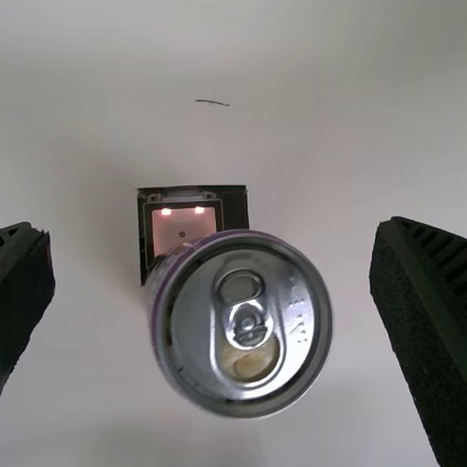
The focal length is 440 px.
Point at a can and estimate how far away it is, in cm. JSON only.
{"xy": [240, 311], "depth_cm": 13.1}
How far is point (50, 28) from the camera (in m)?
0.276
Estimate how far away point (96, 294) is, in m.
0.265
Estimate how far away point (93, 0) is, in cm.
28.5
